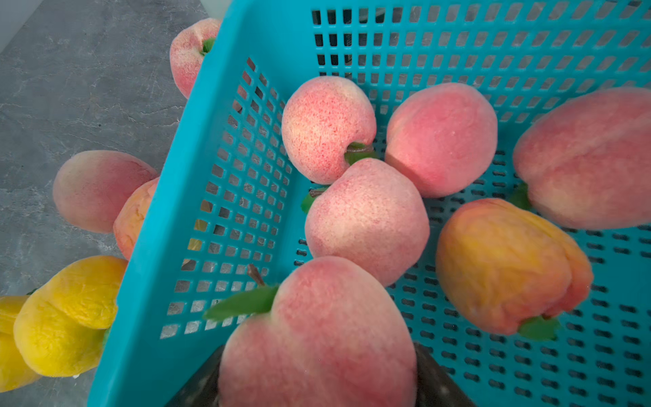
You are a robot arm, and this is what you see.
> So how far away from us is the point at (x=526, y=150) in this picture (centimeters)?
I'd say 15.4 centimeters.
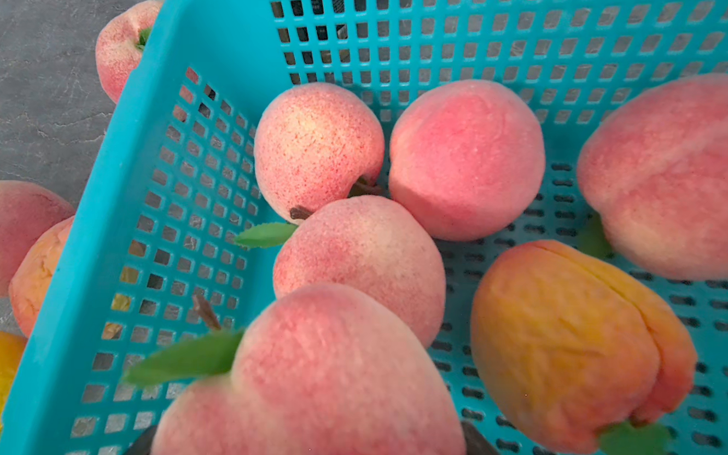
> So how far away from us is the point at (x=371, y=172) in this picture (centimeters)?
I'd say 18.7 centimeters.
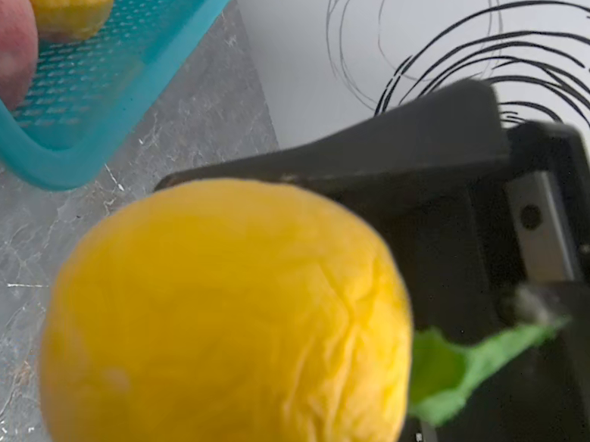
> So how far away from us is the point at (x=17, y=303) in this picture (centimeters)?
I'd say 25.9 centimeters.
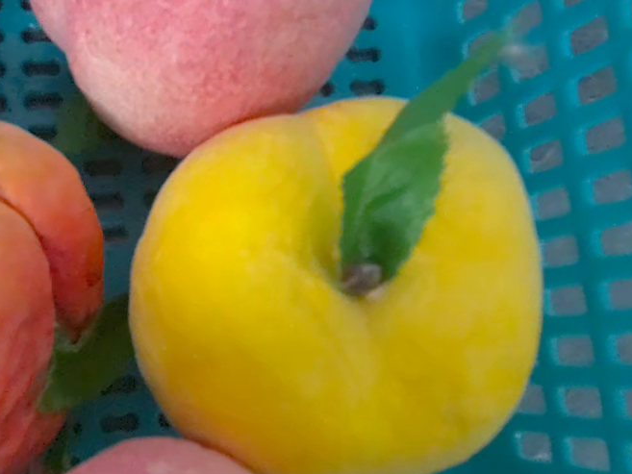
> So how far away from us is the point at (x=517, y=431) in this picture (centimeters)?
I'd say 17.8 centimeters.
